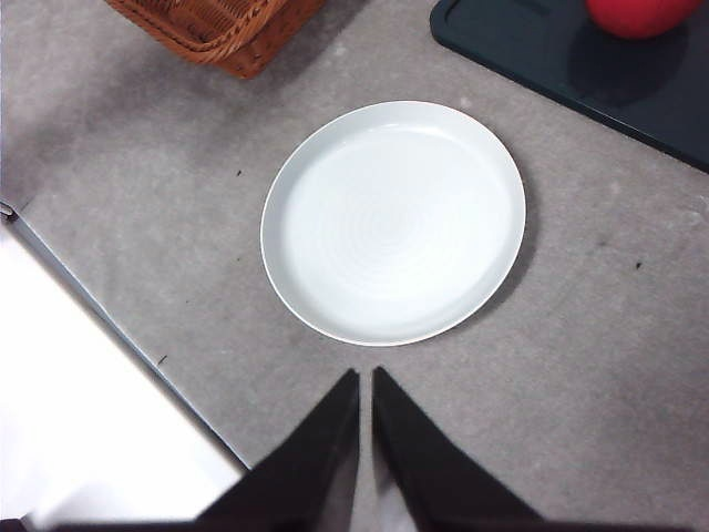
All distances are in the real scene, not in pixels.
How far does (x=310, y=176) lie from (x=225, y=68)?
0.420 ft

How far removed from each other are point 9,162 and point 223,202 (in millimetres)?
249

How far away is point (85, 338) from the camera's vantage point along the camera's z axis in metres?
0.395

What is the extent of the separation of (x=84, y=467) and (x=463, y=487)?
1.220 ft

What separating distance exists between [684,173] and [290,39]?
33.1 cm

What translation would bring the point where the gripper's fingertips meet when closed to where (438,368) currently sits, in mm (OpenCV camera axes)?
(47, 37, 196)

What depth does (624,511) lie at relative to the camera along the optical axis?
26.9cm

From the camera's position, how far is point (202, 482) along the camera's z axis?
0.332m

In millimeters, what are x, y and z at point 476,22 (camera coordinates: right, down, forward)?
(90, -193, 400)

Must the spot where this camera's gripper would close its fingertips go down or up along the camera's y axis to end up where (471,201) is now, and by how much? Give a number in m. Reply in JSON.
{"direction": "up", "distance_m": 0.074}

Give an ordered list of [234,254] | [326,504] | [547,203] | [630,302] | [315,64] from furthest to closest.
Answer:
1. [315,64]
2. [234,254]
3. [547,203]
4. [630,302]
5. [326,504]

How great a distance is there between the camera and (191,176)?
0.424 m

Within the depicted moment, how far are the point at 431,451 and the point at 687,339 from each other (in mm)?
272

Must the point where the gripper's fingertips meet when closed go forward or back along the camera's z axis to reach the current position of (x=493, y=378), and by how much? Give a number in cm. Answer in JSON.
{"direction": "forward", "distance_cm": 18.5}

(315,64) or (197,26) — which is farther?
(197,26)

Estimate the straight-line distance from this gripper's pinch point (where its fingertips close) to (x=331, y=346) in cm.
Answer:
22.1

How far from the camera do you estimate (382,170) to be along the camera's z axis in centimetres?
37.5

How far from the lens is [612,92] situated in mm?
349

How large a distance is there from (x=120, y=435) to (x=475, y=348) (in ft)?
0.846

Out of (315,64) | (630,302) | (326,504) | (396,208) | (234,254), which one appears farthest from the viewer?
(315,64)

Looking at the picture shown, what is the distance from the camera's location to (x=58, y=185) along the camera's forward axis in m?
0.459

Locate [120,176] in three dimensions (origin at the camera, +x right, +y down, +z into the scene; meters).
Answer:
(-0.215, -0.078, 0.444)

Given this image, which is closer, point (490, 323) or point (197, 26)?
point (490, 323)

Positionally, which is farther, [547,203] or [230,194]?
[230,194]

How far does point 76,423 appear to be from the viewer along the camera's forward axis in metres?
0.370

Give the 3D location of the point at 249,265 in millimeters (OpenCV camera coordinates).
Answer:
(-86, 1, 380)

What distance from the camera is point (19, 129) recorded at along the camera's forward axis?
1.640 feet
